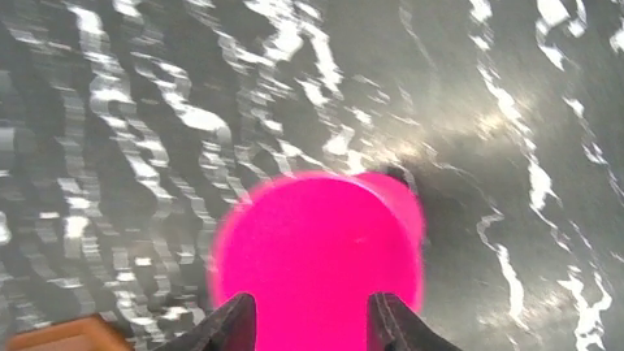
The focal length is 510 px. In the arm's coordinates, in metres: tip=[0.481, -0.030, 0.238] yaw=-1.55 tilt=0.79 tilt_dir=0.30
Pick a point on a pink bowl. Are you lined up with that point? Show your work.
Pink bowl: pixel (321, 239)
Going straight down, the gripper lands at: (350, 270)
Offset right in the picture ~ -0.012 m
Offset up in the picture ~ 0.012 m
Picture right, in the arm's axes = (cos(yaw), sin(yaw)) = (cos(-1.55), sin(-1.55)) = (0.021, -1.000)
Picture up, in the arm's axes = (-sin(yaw), cos(yaw)) = (1.000, 0.021)
Move = offset right * picture right + offset up * picture up = -0.012 * (0.021, -1.000) + 0.012 * (1.000, 0.021) = (0.012, 0.012) m
Target = tip + move = (0.481, -0.030) + (0.012, 0.012) = (0.493, -0.018) m
Length of the move = sqrt(0.012**2 + 0.012**2) = 0.017 m
Lined up (within 0.02 m)? 0.017 < 0.02, so yes
